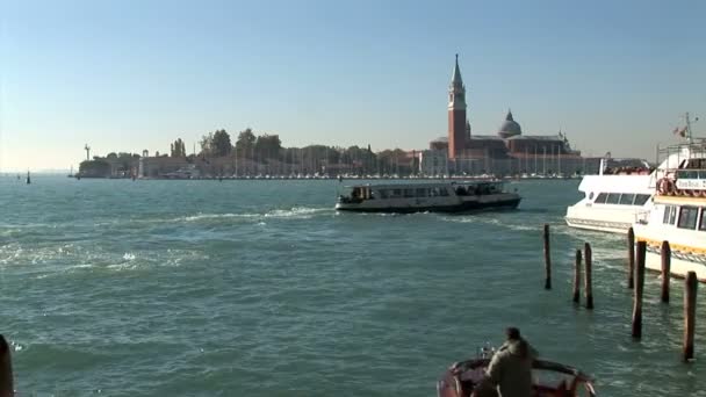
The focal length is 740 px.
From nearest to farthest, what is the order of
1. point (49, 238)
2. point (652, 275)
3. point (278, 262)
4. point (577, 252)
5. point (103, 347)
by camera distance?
point (103, 347), point (577, 252), point (652, 275), point (278, 262), point (49, 238)

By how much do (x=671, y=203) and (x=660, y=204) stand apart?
32.7 inches

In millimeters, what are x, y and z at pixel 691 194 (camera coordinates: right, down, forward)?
(10853, -130, 23750)

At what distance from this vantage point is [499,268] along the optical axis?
2838cm

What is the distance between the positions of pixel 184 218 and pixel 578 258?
40.1 meters

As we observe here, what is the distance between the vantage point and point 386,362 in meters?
15.4

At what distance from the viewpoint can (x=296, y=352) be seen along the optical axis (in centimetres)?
1625

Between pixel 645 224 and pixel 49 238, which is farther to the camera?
pixel 49 238

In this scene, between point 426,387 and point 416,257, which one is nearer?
point 426,387

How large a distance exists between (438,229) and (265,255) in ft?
52.7

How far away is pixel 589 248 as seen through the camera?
20.4 m

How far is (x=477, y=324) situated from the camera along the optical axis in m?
18.7

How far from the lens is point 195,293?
77.3 feet

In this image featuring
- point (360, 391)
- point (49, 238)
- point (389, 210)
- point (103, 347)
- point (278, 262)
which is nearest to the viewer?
point (360, 391)

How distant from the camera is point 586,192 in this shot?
46.5m

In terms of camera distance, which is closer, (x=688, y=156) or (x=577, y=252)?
(x=577, y=252)

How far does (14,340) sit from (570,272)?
61.9 ft

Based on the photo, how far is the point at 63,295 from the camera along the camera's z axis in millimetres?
23141

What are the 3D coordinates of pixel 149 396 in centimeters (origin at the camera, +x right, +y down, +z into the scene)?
(-376, 365, 1365)

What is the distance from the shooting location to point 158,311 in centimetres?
2067

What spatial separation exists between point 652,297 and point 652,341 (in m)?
5.19

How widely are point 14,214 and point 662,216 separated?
57245mm

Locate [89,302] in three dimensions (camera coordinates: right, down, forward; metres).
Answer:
(-7.80, 3.08, 21.97)
